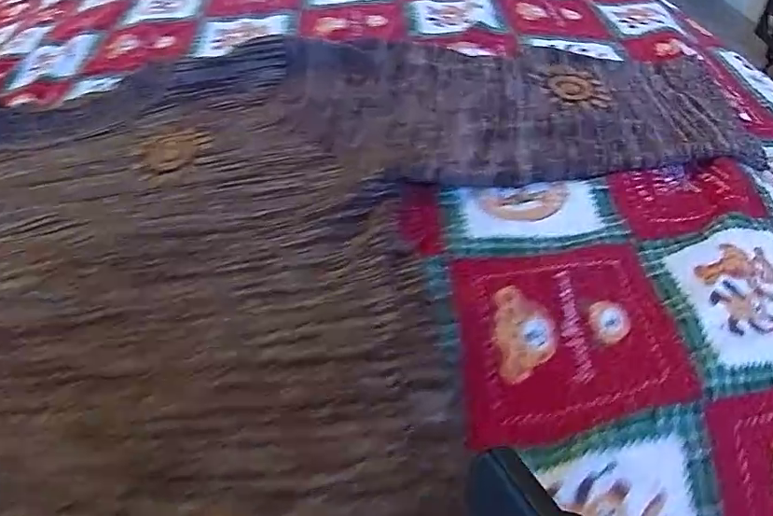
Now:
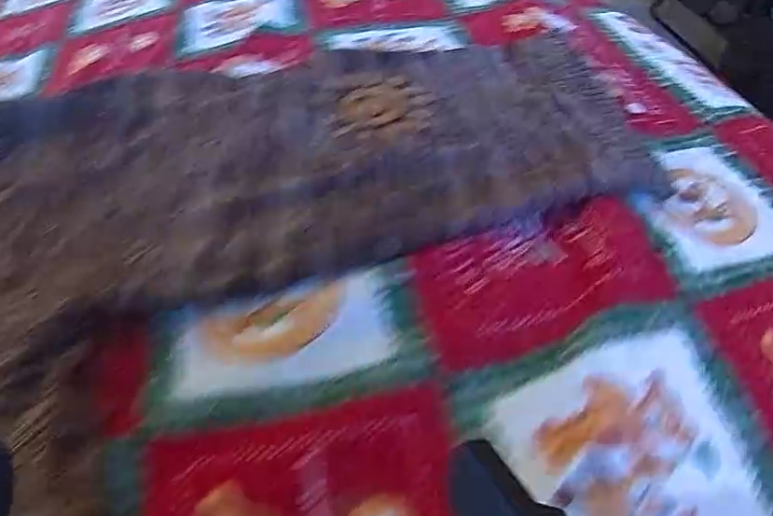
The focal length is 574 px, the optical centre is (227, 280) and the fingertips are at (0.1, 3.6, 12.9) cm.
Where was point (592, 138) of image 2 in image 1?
[716, 124]
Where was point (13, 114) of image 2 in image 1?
[299, 49]
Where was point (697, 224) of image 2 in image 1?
out of view
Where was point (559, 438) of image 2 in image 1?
[707, 271]
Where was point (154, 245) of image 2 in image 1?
[434, 148]
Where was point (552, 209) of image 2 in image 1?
[692, 162]
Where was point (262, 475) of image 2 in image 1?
[531, 284]
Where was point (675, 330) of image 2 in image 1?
[769, 232]
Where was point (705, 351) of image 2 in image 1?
out of view
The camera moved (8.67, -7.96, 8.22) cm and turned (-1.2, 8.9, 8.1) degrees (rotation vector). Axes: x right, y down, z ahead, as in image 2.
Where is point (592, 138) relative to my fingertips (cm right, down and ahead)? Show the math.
In image 1: (716, 124)
Lens distortion: too large to triangulate
Estimated depth ≈ 21.2 cm
Right of the camera ≈ 16.2 cm
Down from the camera ≈ -6.3 cm
Offset = (right, down, depth) - fingertips = (16.2, -6.3, 21.2) - (0.1, 3.6, 12.9) = (16.1, -9.9, 8.3) cm
Is that point where the fingertips would close? no
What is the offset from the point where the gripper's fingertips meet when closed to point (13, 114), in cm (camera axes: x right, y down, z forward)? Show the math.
In image 1: (299, 49)
Lens distortion: too large to triangulate
Estimated depth ≈ 29.3 cm
Right of the camera ≈ -11.9 cm
Down from the camera ≈ -9.2 cm
Offset = (right, down, depth) - fingertips = (-11.9, -9.2, 29.3) - (0.1, 3.6, 12.9) = (-12.0, -12.8, 16.4) cm
Is that point where the fingertips would close? no
